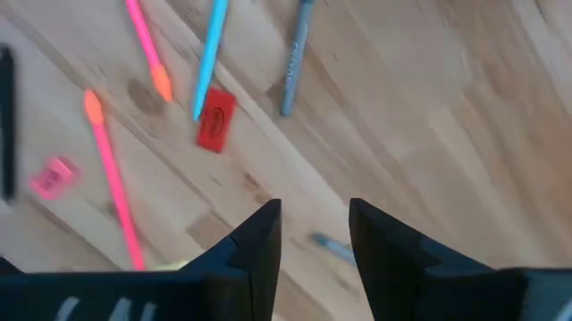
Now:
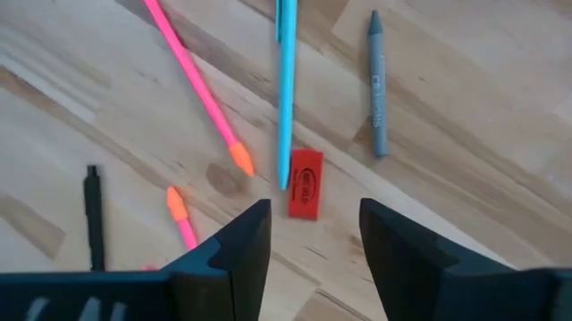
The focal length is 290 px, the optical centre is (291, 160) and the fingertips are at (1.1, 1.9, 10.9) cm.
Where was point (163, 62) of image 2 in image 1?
out of view
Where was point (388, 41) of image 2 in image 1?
[316, 14]
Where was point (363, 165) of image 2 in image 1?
[269, 118]
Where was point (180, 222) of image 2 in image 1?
[96, 127]
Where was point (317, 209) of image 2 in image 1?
[222, 144]
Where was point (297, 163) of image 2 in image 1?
[211, 100]
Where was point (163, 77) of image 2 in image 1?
out of view
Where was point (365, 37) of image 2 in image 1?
[297, 3]
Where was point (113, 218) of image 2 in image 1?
[26, 106]
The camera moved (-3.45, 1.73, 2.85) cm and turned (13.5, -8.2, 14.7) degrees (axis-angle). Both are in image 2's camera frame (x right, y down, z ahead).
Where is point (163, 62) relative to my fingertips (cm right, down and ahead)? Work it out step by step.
Match in image 1: out of view, so can't triangulate
Depth ≈ 20.2 cm
Right of the camera = (x - centre x) · depth / focal length = (163 - 291) · 20.2 / 290 = -8.9 cm
Down from the camera = (y - centre y) · depth / focal length = (62 - 160) · 20.2 / 290 = -6.8 cm
From the fingertips = (right, down, depth) - fingertips = (-8.9, -6.8, 20.2) - (1.1, 1.9, 10.9) = (-10.0, -8.7, 9.3) cm
Would the fingertips close on that exact spot? no
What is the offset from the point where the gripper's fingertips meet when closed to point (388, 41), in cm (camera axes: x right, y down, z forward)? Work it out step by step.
Match in image 1: (316, 14)
Lens distortion: small
With the camera's turn undone = (316, 14) rotated by (-13.5, 8.2, -14.7) degrees = (327, 84)
Disparity in x = 327 - 388 = -61 px
Pixels from centre = 327 - 291 = 36 px
Depth = (focal length · move right - pixels from centre · move ahead) / disparity = (290 · (-3.45) - 36 · 2.85) / (-61) = (-1000.5 - 102.6) / (-61) = -1103.1 / (-61) = 18.1 cm
Right of the camera = (x - centre x) · depth / focal length = (388 - 291) · 18.1 / 290 = 6.1 cm
Down from the camera = (y - centre y) · depth / focal length = (41 - 160) · 18.1 / 290 = -7.4 cm
From the fingertips = (right, down, depth) - fingertips = (6.1, -7.4, 18.1) - (1.1, 1.9, 10.9) = (5.0, -9.3, 7.2) cm
Would the fingertips close on that exact spot? no
